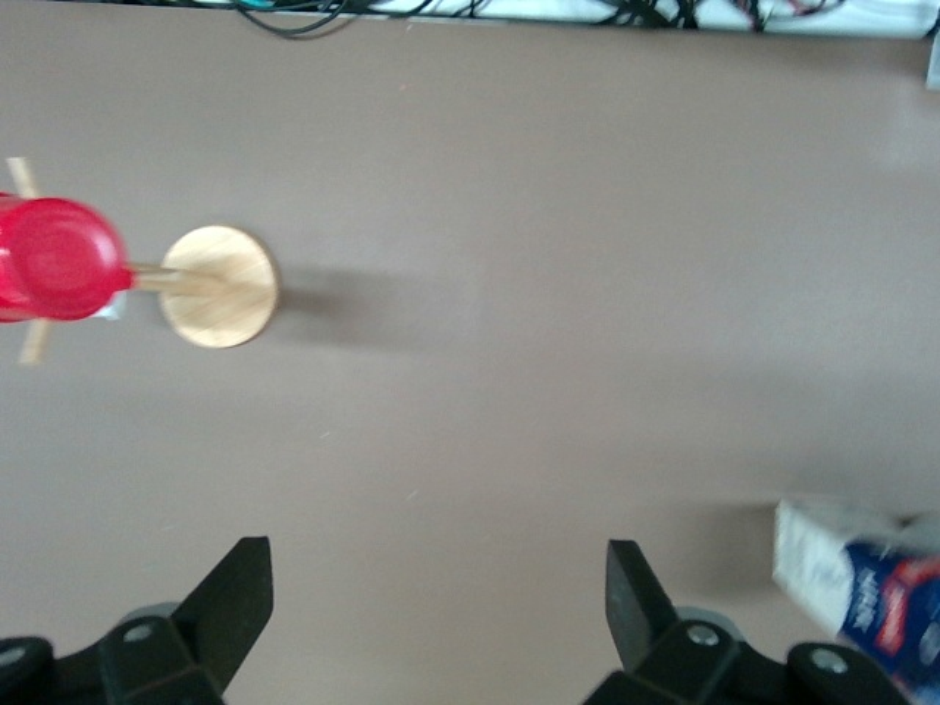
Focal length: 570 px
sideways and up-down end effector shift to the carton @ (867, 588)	Right by 0.29 metres, then down by 0.12 metres
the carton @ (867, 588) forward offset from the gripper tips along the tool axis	0.23 metres
